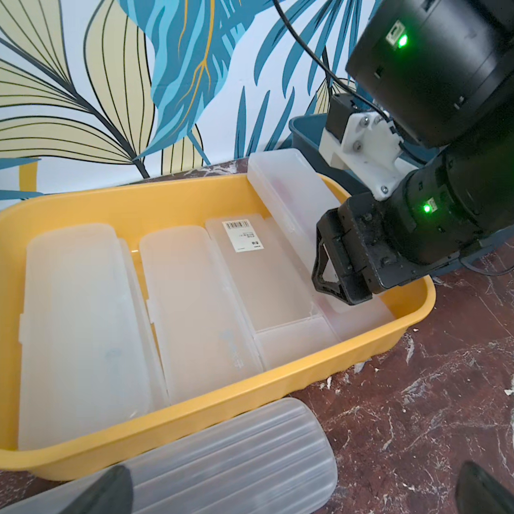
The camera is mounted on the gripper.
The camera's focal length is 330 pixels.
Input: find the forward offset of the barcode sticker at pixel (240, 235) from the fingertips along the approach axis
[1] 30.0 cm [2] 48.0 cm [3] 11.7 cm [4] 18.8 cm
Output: 1
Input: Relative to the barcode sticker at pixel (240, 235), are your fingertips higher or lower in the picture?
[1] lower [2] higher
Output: 1
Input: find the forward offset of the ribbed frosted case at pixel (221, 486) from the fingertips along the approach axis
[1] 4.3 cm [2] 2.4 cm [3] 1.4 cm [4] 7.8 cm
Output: 4
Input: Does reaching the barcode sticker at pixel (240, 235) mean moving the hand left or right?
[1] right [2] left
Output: 2
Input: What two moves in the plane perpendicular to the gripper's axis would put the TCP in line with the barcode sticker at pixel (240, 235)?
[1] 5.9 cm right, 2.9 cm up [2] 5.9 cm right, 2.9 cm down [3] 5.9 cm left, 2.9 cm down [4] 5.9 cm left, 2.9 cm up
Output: 3
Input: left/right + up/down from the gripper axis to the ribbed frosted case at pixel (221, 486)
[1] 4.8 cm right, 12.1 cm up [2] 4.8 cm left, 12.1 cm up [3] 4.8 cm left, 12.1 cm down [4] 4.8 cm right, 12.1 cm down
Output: 3
